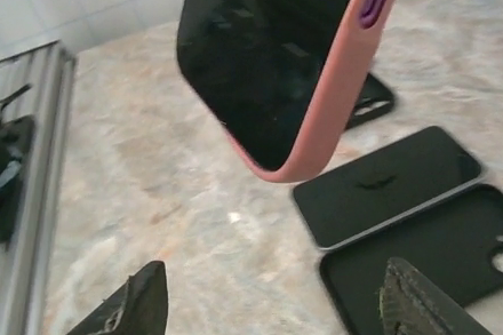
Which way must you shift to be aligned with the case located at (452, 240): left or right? Right, as far as I can tell.
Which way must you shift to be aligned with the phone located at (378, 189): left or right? Right, as far as I can tell.
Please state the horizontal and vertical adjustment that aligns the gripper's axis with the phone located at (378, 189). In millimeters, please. The gripper should go 84 mm right and 131 mm down.
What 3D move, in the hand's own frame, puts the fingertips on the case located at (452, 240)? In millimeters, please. In the end effector's own frame, reaching the case located at (452, 240) takes a move of 125 mm right, 139 mm down and 175 mm forward.
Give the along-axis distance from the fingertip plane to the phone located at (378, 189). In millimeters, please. About 226 mm along the axis.
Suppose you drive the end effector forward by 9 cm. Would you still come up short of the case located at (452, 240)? Yes.
